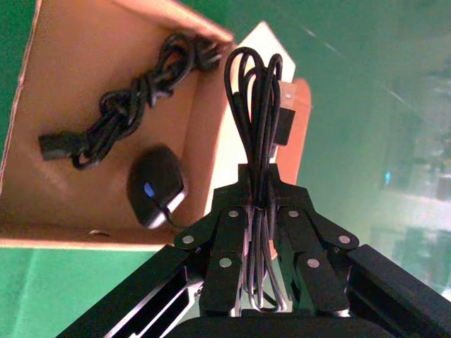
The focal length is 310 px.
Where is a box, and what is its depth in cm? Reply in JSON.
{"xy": [60, 208], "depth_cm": 29.1}
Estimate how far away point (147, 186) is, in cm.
30.7
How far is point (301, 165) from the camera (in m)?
0.54
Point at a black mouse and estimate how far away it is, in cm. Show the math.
Location: (157, 188)
Edges: (128, 198), (183, 175)
Size in the image = sqrt((183 - 128)^2 + (198 - 175)^2) = 60 px
Real size ≈ 6.3 cm
Distance = focal length * real size / size in the image = 310 * 6.3 / 60 = 32.5 cm
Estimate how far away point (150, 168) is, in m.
0.32
